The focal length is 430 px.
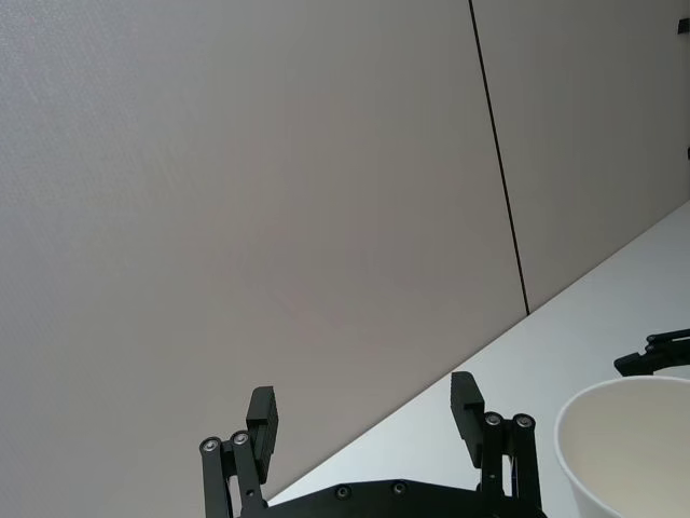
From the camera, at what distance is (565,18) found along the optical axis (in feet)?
1.553

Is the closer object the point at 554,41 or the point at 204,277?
the point at 204,277

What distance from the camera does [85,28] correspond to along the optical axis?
252 millimetres

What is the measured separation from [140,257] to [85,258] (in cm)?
3.2

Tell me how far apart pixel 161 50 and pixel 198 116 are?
0.149ft

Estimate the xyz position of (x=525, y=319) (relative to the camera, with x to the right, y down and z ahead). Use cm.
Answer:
(20.5, 7.7, 48.5)

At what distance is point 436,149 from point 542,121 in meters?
0.162

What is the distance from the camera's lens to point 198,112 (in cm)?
29.0

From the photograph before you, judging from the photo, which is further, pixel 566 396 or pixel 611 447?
pixel 566 396

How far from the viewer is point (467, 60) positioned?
0.408 meters

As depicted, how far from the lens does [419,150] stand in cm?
39.0

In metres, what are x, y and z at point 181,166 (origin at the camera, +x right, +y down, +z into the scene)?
(-0.112, -0.058, 0.288)

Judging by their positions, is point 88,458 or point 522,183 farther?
point 522,183

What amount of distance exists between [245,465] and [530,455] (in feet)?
0.327

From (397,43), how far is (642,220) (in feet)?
1.538

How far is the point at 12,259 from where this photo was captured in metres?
0.247

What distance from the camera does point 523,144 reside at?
46.1 centimetres

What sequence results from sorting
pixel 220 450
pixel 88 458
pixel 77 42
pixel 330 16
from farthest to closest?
1. pixel 330 16
2. pixel 88 458
3. pixel 77 42
4. pixel 220 450

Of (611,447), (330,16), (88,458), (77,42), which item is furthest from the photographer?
(330,16)

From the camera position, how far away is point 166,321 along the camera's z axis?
0.966 ft

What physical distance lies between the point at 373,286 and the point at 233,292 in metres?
0.126

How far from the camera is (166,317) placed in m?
0.294

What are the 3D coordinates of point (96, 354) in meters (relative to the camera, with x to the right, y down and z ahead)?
(-0.163, 0.066, 0.274)
